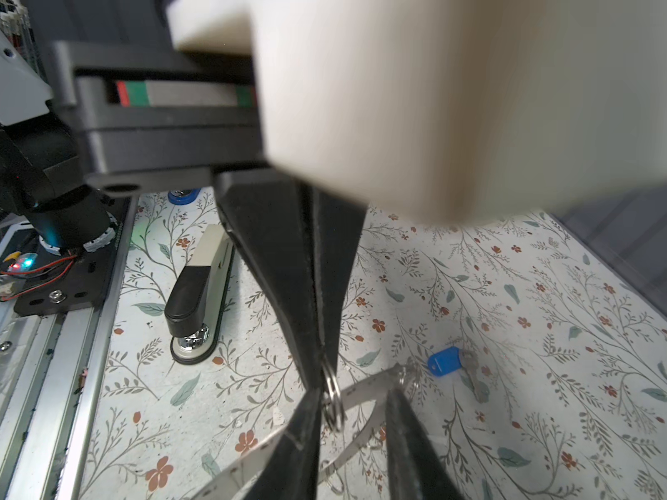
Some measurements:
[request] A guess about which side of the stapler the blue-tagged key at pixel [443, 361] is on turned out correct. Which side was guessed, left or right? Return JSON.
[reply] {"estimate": "right"}
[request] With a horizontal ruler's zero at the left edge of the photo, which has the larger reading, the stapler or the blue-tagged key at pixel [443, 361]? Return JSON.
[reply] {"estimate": "the blue-tagged key"}
